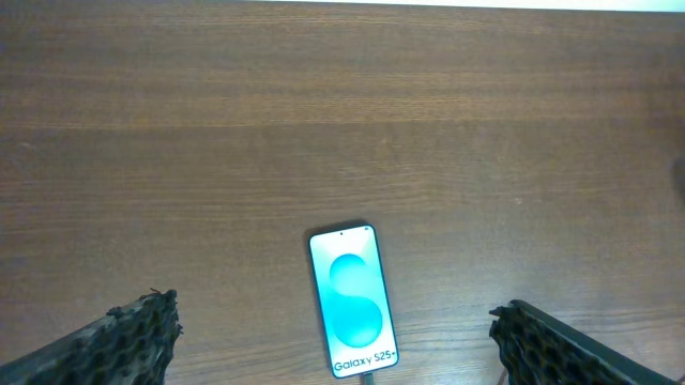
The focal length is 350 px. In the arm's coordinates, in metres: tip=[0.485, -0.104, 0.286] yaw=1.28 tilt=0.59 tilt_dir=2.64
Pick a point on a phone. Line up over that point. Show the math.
Phone: pixel (344, 249)
Spot straight below the gripper: (304, 253)
Gap right in the picture ≈ 0.042 m
Gap up in the picture ≈ 0.005 m
Picture right, in the arm's axes = (cos(yaw), sin(yaw)) = (cos(1.28), sin(1.28)) = (0.287, 0.958)
Picture up, in the arm's axes = (-sin(yaw), cos(yaw)) = (-0.958, 0.287)
Move = gap right × picture right + gap up × picture up = 0.042 × (0.287, 0.958) + 0.005 × (-0.958, 0.287) = (0.007, 0.042) m
Target = tip + move = (0.485, -0.104) + (0.007, 0.042) = (0.492, -0.062) m
Length of the move = √(0.007² + 0.042²) = 0.043 m
Lined up to begin with (within 0.02 m)? 0.043 ≥ 0.02, so no
